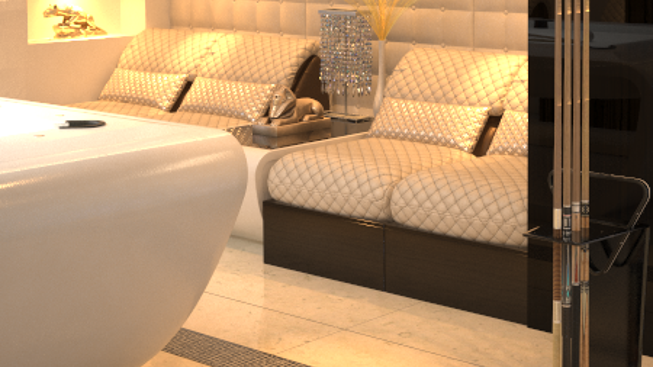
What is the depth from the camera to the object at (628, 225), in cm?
372.7
